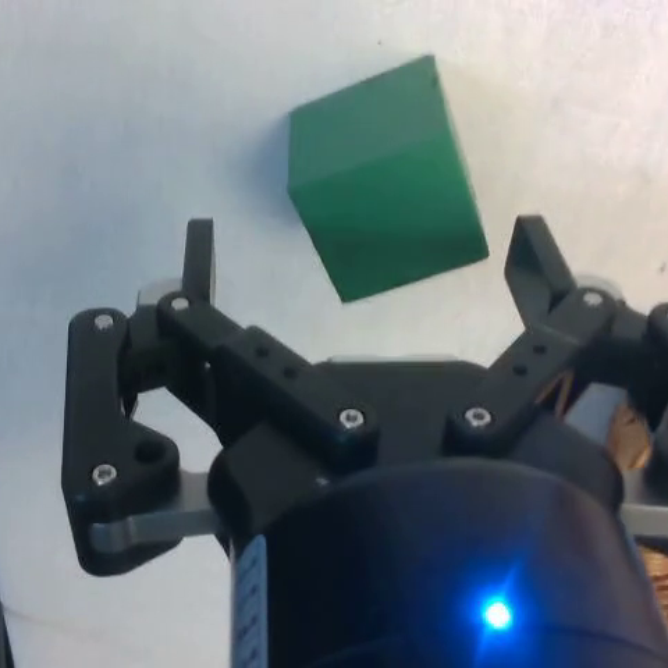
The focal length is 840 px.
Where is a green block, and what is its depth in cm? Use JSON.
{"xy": [377, 184], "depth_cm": 24.9}
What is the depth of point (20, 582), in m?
0.508
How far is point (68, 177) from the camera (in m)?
0.314
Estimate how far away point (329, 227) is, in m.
0.261
